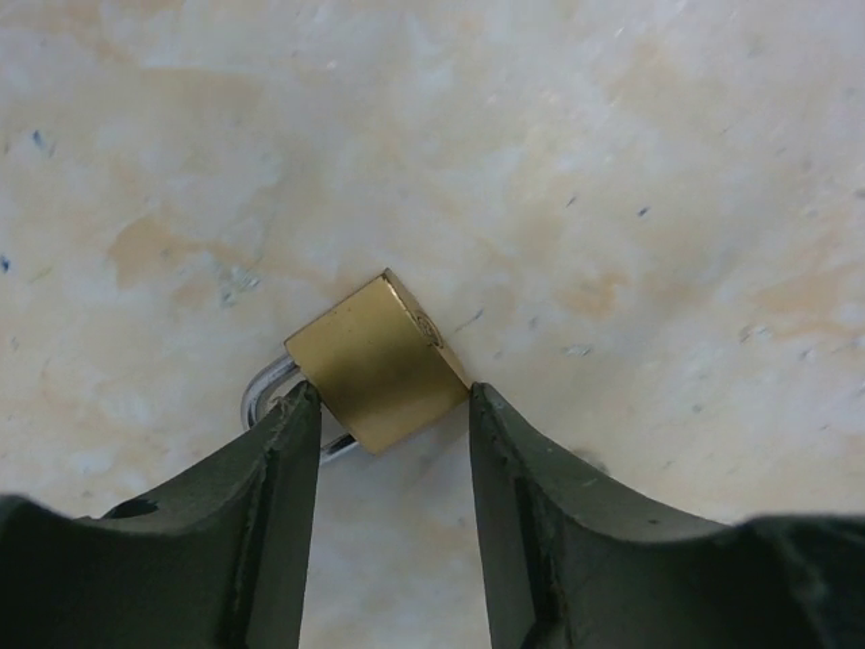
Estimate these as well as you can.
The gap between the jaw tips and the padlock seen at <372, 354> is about 1.5 cm.
